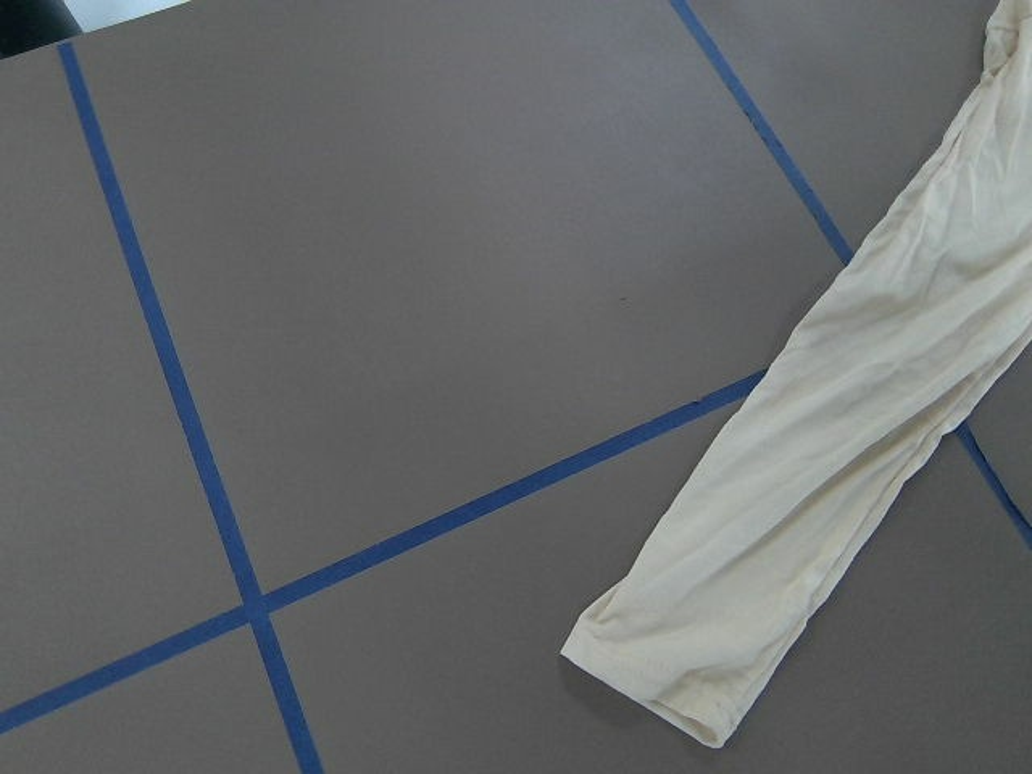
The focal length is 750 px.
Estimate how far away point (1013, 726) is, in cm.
38.7
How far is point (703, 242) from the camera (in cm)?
46.9
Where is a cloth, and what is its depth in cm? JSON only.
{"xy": [923, 321], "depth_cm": 45.0}
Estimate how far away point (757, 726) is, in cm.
38.3
